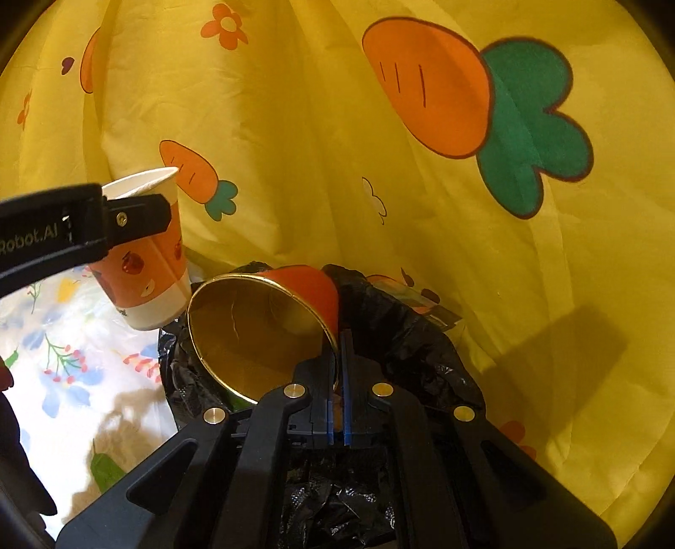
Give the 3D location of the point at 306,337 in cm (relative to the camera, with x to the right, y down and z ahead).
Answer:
(-1.8, 3.7, 15.7)

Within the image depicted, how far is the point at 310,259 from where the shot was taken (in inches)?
15.57

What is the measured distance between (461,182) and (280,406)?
122 mm

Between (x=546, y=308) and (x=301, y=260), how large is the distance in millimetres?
336

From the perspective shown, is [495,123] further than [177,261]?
No

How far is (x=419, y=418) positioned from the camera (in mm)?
65

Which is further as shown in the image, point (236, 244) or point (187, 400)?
point (236, 244)

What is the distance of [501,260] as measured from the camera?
0.364 ft

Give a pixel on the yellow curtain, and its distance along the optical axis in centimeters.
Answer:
[295, 127], 33.1 centimeters

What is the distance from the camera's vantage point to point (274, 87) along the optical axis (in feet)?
0.961

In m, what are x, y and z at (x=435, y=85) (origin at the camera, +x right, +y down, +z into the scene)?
(0.043, -0.082, 0.084)

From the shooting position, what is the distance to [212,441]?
0.181 ft

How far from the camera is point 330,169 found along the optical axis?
35.9 centimetres

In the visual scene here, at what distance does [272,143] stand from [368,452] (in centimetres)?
35.4

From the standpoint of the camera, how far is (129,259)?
0.096 metres

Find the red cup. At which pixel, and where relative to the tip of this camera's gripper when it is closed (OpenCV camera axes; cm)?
(270, 330), offset (-4.1, -0.4, 2.4)

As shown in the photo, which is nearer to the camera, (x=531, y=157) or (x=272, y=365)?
(x=531, y=157)

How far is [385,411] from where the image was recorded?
0.237 feet

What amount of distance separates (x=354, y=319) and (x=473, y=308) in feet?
0.504

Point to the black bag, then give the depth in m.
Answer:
(405,334), 0.254 m
